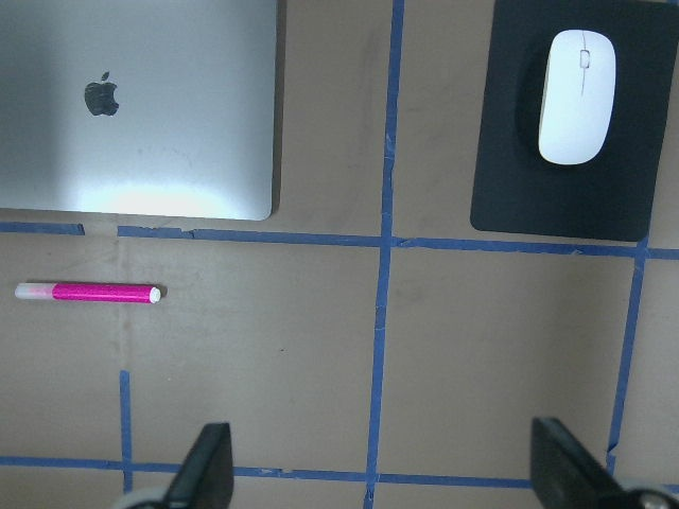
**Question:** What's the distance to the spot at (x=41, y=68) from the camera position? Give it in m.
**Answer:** 0.429

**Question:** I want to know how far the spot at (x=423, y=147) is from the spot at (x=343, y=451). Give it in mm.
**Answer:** 305

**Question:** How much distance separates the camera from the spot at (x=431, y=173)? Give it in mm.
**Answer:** 448

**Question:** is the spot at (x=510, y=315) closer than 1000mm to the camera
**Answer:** yes

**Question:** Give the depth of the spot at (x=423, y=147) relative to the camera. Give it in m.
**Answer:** 0.444

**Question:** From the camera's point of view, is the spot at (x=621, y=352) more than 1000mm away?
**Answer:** no

